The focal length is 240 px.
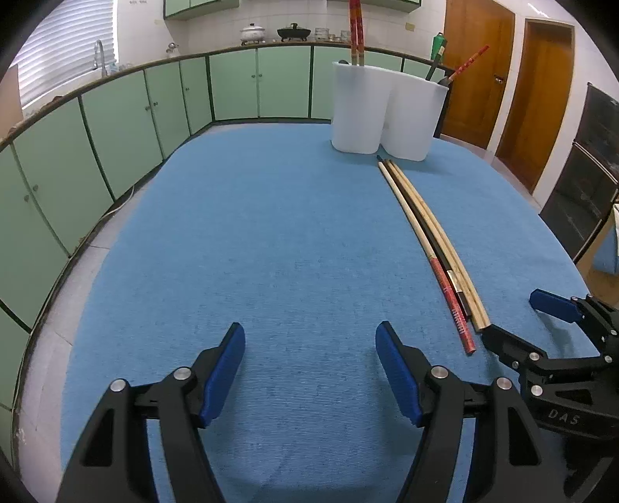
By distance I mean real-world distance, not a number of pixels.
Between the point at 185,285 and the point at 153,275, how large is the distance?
3.2 centimetres

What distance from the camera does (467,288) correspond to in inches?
5.76

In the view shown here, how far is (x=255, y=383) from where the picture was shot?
0.356 ft

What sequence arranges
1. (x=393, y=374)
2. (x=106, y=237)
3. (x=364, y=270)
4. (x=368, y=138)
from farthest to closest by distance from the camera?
(x=106, y=237) > (x=368, y=138) > (x=364, y=270) > (x=393, y=374)

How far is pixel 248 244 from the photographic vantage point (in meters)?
0.18

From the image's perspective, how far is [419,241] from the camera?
18.6 centimetres

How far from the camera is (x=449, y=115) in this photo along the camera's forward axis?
6.566ft

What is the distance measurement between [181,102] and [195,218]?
71.90 inches

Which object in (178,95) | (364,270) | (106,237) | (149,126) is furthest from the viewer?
(178,95)

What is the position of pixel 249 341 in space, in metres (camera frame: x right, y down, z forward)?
(-0.034, 0.050, 0.125)

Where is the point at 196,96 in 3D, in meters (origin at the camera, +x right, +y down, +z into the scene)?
(-0.939, -1.318, 1.537)

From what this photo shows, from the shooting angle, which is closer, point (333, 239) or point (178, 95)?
point (333, 239)

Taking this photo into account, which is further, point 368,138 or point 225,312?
point 368,138

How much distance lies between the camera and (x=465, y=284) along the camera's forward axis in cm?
14.9

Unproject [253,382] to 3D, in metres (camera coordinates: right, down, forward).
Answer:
(-0.029, 0.068, 0.109)

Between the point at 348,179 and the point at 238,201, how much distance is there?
0.12 metres

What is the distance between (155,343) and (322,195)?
0.18 m

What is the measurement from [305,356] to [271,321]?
2.9 cm

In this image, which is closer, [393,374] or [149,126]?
[393,374]

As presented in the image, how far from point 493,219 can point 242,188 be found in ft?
0.94

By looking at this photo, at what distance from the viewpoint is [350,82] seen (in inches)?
8.81

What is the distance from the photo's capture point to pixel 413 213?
8.26 inches

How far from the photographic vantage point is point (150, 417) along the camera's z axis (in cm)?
5.6
